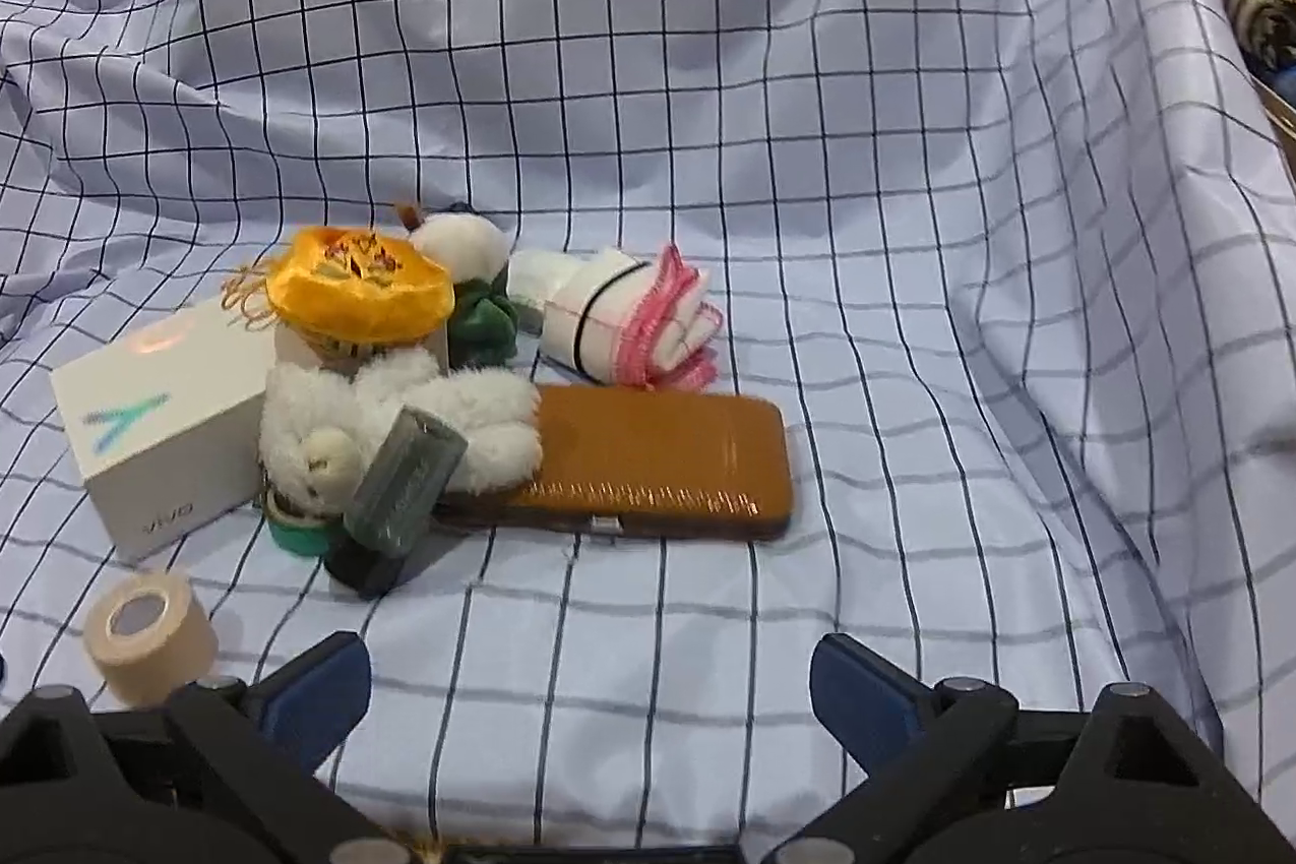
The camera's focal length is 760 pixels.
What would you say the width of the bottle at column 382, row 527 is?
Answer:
about 1.1 inches
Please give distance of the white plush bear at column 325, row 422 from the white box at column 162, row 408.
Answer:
about 3.1 inches
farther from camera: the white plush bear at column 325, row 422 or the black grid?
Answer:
the black grid
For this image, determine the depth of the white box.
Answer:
about 11.0 inches
